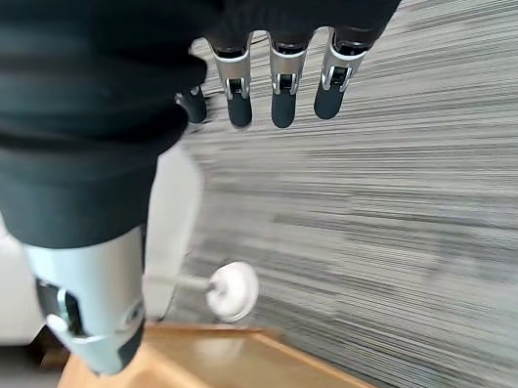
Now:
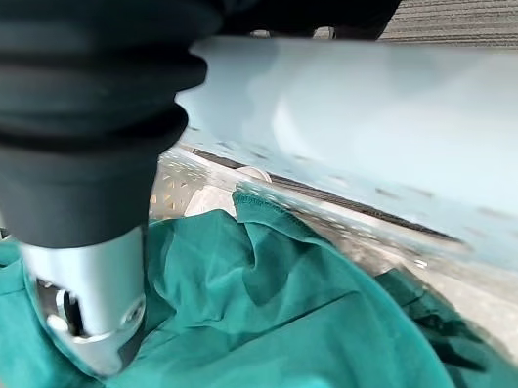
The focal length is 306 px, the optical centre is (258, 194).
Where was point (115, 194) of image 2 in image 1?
on the gripper
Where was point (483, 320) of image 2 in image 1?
out of view
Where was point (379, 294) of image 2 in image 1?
out of view
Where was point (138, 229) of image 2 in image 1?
on the gripper
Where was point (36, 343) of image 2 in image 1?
out of view
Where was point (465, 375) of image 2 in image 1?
out of view
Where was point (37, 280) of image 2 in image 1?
on the gripper
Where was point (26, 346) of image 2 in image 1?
out of view
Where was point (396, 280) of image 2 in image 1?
out of view
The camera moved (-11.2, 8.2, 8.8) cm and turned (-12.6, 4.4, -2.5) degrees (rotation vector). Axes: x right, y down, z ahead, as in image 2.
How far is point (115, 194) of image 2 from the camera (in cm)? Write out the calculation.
Same point in image 1: it moves with the camera, so can't triangulate
Depth ~ 6.2 cm
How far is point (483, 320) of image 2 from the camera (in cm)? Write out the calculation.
Same point in image 1: out of view, so can't triangulate
Depth ~ 11.8 cm
